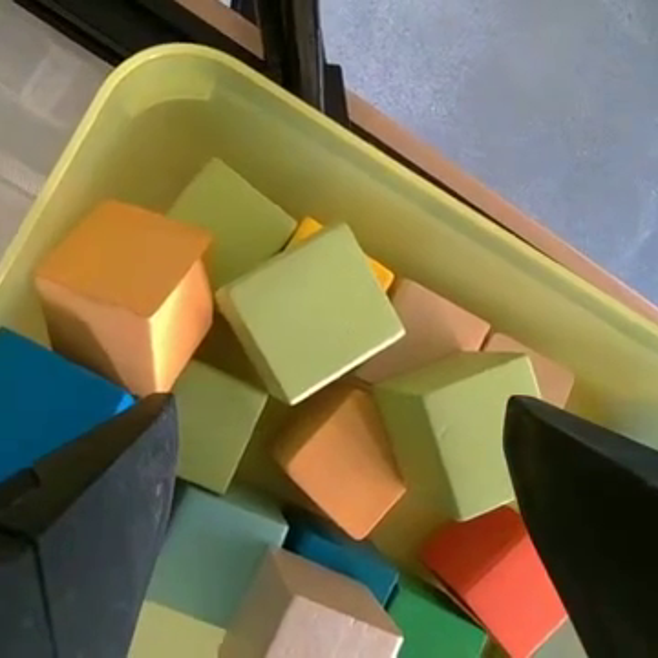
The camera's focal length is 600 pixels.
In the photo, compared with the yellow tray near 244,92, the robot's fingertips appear lower.
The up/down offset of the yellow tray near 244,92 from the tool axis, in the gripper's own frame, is 6 cm up.
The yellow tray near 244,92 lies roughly 7 cm from the fingertips.
